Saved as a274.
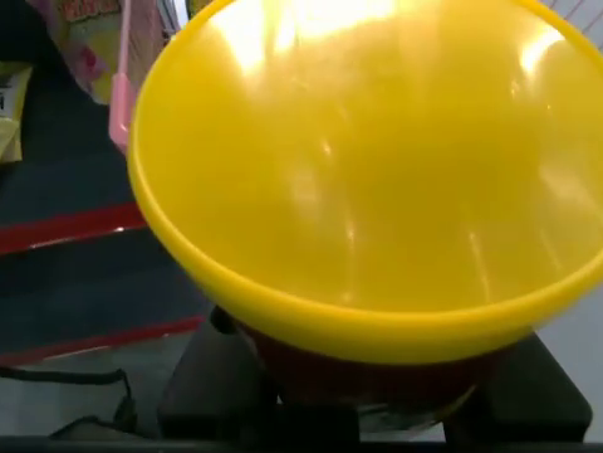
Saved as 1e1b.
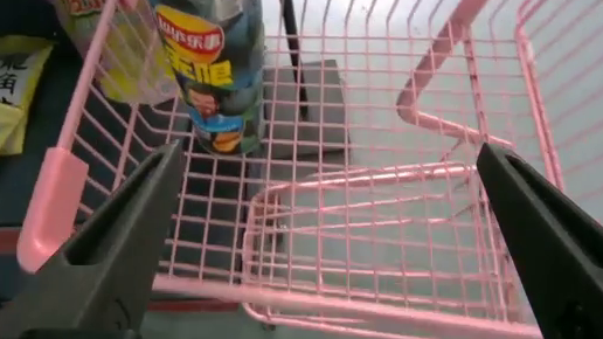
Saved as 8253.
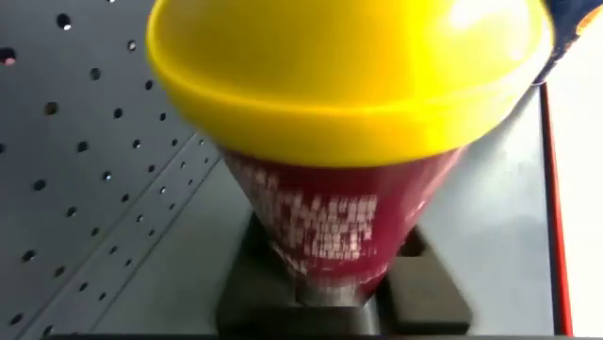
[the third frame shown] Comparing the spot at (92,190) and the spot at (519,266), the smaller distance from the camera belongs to the spot at (92,190).
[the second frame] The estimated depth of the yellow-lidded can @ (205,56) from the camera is 232 millimeters.
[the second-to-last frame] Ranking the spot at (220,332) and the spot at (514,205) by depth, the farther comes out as the spot at (220,332).
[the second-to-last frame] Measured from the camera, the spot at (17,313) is 62 millimeters away.
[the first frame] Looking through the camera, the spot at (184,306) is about 904 millimeters away.
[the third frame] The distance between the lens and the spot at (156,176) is 212 millimeters.
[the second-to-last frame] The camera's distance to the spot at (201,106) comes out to 287 millimeters.
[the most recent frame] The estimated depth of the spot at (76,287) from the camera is 182 millimeters.
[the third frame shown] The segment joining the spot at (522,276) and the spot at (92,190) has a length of 291 millimeters.
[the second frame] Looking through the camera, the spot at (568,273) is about 76 millimeters away.
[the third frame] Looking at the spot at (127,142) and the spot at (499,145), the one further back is the spot at (499,145).
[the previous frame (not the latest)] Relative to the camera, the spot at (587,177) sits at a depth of 952 millimeters.
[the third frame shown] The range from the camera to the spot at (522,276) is 225 millimeters.
